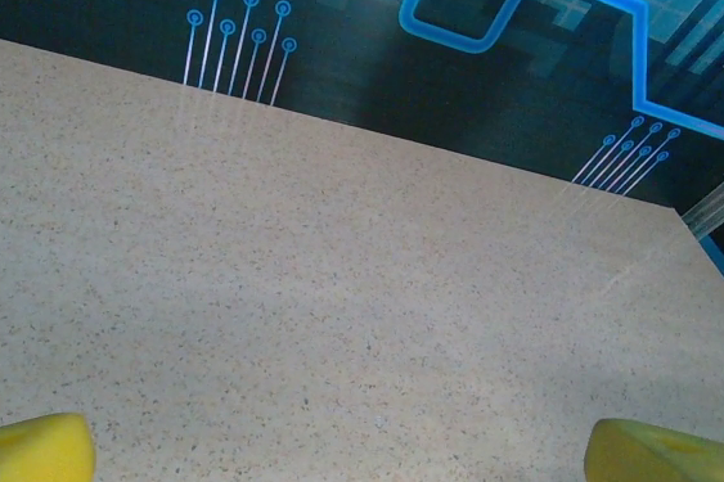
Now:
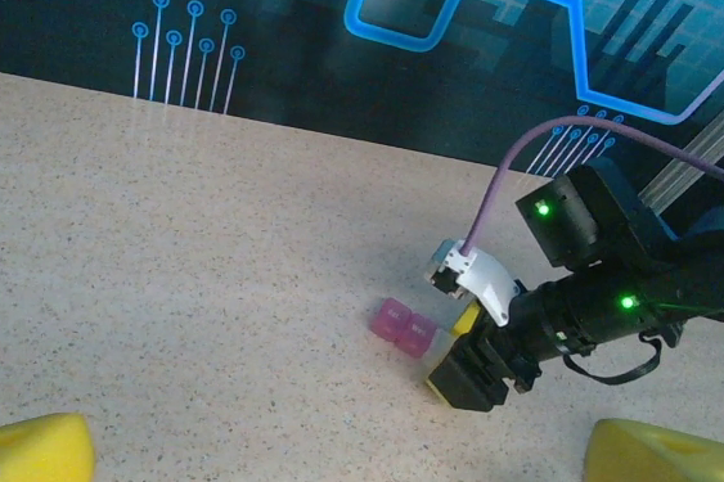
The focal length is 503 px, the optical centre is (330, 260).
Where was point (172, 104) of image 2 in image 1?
[221, 93]
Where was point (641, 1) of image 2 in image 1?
[711, 11]
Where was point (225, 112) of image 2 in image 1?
[272, 104]
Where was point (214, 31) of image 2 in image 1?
[267, 22]
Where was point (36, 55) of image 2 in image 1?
[92, 38]
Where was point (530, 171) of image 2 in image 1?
[576, 181]
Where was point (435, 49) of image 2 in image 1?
[489, 51]
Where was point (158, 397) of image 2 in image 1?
[195, 387]
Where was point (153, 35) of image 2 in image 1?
[207, 23]
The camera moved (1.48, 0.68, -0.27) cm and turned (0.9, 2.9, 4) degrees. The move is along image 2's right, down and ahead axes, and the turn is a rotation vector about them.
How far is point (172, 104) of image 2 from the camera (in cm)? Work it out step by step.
Same point in image 1: (221, 93)
Lens distortion: small
Without the rotation = (221, 93) rotated by (-0.9, -2.9, -4) degrees = (183, 109)
Disparity in x = 183 − 172 = 11 px
Pixels from centre = 183 − 330 = -147 px
Depth = (focal length × move right − pixels from centre × move ahead) / disparity = (503 × 1.48 − (-147) × (-0.27)) / 11 = (744.44 − 39.69) / 11 = 704.75 / 11 = 64.1 cm
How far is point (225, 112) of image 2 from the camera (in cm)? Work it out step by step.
Same point in image 1: (272, 104)
Lens distortion: small
Without the rotation = (272, 104) rotated by (-0.9, -2.9, -4) degrees = (236, 117)
Disparity in x = 236 − 225 = 11 px
Pixels from centre = 236 − 330 = -94 px
Depth = (focal length × move right − pixels from centre × move ahead) / disparity = (503 × 1.48 − (-94) × (-0.27)) / 11 = (744.44 − 25.38) / 11 = 719.06 / 11 = 65.4 cm
